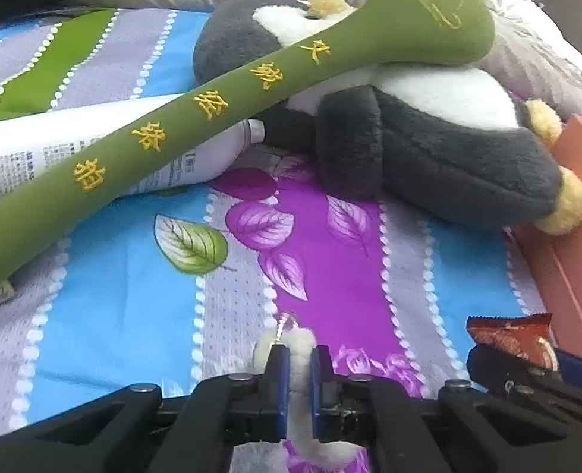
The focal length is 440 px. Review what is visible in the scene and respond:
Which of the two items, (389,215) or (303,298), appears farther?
(389,215)

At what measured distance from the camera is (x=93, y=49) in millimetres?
359

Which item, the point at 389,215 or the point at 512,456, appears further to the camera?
the point at 389,215

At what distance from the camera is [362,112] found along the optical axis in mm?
279

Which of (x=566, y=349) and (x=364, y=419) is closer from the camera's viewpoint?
(x=364, y=419)

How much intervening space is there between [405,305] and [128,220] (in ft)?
0.579

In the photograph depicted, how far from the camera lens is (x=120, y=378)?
185 mm

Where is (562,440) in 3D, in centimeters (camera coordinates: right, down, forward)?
(5.1, 3.8, 6.6)

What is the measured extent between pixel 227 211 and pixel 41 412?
0.162 meters

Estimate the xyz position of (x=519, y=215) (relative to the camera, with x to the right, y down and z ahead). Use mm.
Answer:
(156, -15, 275)

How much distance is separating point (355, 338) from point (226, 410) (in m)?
0.160

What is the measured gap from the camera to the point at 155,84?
13.41 inches

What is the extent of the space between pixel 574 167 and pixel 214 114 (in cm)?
27.8

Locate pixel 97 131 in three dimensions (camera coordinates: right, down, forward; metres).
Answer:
(-0.105, -0.058, 0.220)

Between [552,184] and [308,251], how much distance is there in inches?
6.89

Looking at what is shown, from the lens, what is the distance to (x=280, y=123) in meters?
0.297

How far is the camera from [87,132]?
8.59 inches

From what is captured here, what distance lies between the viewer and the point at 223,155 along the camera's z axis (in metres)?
0.271

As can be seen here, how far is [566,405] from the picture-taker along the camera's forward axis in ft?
0.358

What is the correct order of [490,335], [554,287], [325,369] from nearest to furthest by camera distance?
[325,369]
[490,335]
[554,287]

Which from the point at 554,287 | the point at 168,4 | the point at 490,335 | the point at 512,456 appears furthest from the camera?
the point at 168,4

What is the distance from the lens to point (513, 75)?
1.778 feet

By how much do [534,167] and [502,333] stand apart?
13.3 centimetres
